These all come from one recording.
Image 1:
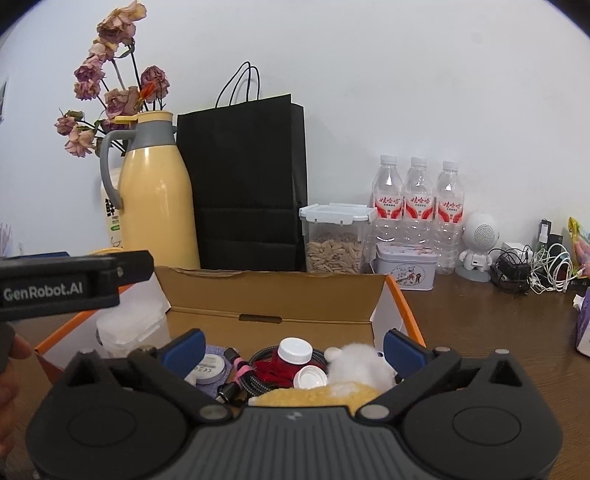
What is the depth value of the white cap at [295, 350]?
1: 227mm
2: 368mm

1

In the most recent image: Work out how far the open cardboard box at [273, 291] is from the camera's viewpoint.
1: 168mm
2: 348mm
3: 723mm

2

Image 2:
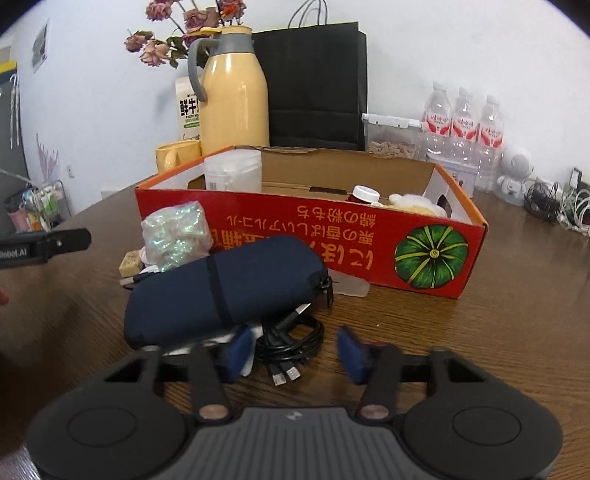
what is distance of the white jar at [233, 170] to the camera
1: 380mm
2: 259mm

2

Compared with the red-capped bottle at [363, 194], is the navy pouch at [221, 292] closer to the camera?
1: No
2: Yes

2

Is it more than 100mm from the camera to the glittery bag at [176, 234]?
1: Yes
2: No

1

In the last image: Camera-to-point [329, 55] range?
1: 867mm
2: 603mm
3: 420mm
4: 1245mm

3

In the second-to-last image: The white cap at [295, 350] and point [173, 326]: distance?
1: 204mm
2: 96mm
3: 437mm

1

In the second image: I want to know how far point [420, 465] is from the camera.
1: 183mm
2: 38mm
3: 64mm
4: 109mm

2

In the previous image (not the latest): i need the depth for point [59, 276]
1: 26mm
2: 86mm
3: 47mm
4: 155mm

2

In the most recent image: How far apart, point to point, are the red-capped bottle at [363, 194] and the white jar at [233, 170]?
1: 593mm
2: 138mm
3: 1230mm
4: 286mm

2

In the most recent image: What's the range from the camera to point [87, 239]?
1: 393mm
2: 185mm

2

